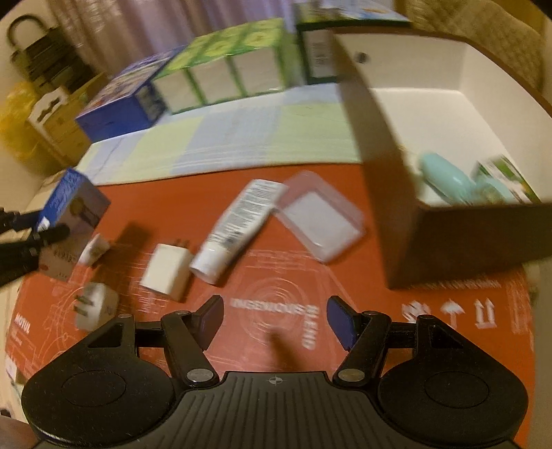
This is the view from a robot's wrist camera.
> Tell me whether the surface at (368, 222) is closer to the camera than the surface at (239, 134). Reply YES or NO.
YES
> Could you estimate how far the surface at (191, 317) is from the camera? Don't use digits.
ninety-seven millimetres
> distance from the surface at (368, 222) to the surface at (139, 436)? Don't use digits.
two hundred fifty-one millimetres
